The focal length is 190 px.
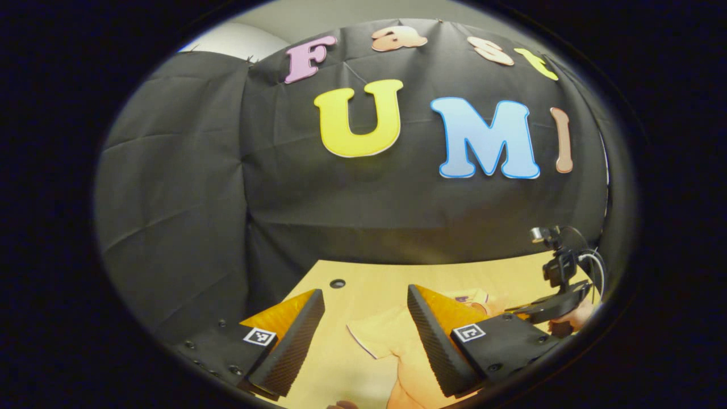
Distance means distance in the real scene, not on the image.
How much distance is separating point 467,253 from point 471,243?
33 millimetres

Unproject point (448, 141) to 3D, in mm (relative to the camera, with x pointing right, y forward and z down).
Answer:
(189, 346, -168)

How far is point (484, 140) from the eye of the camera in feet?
1.075

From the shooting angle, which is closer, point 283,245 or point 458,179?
point 458,179

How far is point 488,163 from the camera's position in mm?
339

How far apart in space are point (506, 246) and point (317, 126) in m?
0.640

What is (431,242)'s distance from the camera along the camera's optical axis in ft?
1.431

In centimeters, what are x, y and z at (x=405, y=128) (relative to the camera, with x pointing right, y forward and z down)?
(9.7, 37.5, -20.8)

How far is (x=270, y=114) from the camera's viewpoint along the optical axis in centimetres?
44.0

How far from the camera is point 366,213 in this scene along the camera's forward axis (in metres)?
0.450

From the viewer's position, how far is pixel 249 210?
0.536 m

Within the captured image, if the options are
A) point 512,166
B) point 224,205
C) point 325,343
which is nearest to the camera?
point 325,343

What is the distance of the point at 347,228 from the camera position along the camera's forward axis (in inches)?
18.53

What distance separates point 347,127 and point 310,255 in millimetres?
421

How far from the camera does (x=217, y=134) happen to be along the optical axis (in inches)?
15.64

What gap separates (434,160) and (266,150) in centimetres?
47.0

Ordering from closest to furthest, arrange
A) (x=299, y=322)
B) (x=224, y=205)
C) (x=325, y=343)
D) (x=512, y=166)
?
(x=299, y=322), (x=325, y=343), (x=512, y=166), (x=224, y=205)

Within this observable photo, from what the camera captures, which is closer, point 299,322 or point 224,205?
point 299,322

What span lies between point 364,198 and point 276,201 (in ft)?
0.895

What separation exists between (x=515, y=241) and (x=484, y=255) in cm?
11.1

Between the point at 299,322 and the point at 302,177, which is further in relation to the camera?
the point at 302,177

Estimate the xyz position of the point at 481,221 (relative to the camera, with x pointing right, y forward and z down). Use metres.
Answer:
(0.299, 0.390, 0.040)

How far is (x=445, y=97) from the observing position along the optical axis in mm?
320
